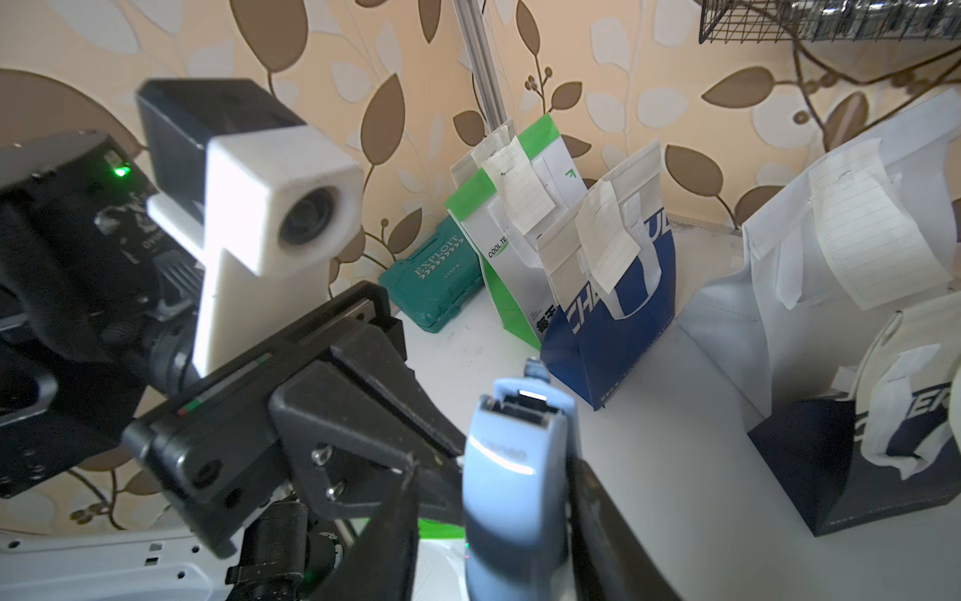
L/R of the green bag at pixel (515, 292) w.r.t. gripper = right
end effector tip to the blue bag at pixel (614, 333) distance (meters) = 0.36
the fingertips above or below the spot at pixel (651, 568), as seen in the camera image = above
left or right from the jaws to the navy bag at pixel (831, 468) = right
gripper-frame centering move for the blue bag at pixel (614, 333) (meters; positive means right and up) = (0.15, -0.14)
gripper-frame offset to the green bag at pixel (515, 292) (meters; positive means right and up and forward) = (0.03, -0.12, 0.36)
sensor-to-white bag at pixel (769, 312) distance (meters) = 0.32
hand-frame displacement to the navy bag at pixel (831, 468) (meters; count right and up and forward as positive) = (0.30, -0.17, 0.14)
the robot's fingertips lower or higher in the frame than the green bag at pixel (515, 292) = lower
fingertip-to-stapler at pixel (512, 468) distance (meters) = 0.02
